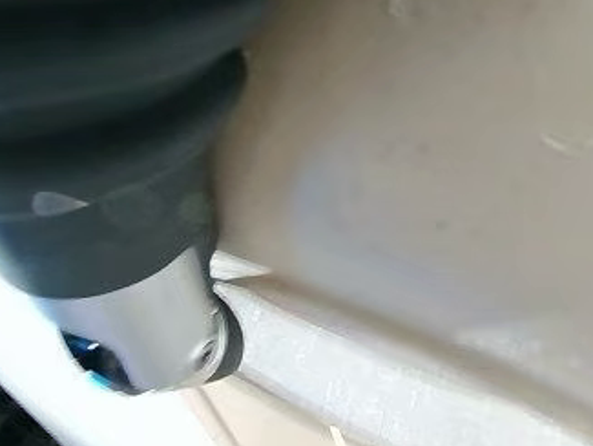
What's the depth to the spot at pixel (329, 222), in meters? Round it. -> The spot at pixel (329, 222) sits about 0.12 meters away.
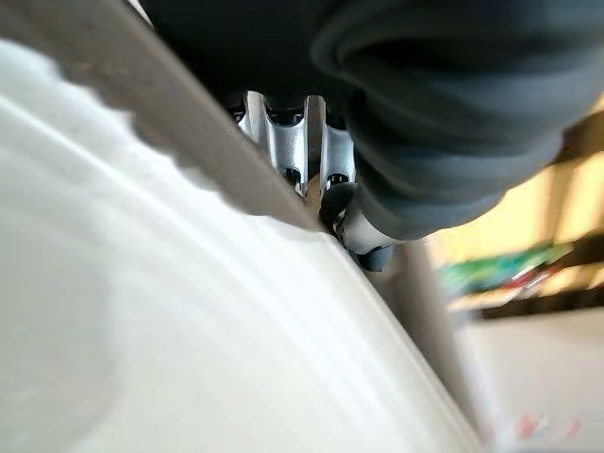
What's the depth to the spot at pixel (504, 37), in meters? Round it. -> The spot at pixel (504, 37) sits about 0.04 meters away.
